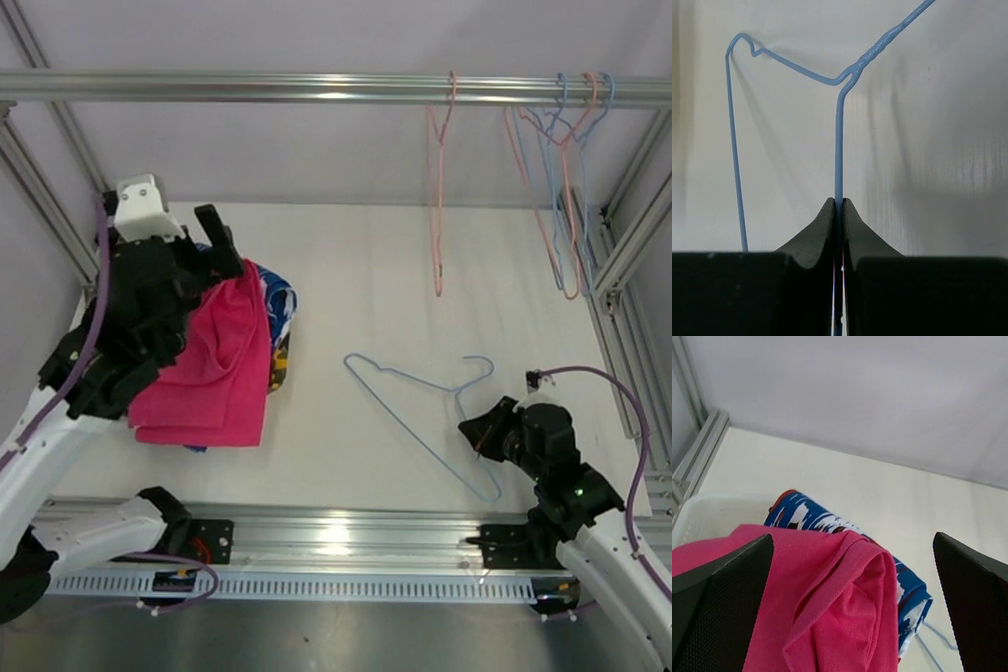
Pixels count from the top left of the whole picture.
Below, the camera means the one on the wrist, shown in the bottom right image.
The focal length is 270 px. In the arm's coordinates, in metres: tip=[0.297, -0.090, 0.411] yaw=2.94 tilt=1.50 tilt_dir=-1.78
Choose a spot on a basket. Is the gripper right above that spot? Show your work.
Basket: pixel (692, 511)
Spot straight below the gripper: (828, 605)
Error right in the picture ≈ -0.229 m
Error up in the picture ≈ 0.191 m
Picture right, in the arm's axes = (cos(yaw), sin(yaw)) = (cos(2.94), sin(2.94)) = (-0.980, 0.200)
Picture up, in the arm's axes = (-sin(yaw), cos(yaw)) = (-0.200, -0.980)
Move = error right × picture right + error up × picture up = -0.229 × (-0.980, 0.200) + 0.191 × (-0.200, -0.980) = (0.186, -0.233) m
New position = tip + move = (0.297, -0.090) + (0.186, -0.233) = (0.483, -0.323) m
Length of the move = √(0.186² + (-0.233)²) = 0.298 m
Lined up (within 0.02 m)? 0.298 ≥ 0.02, so no
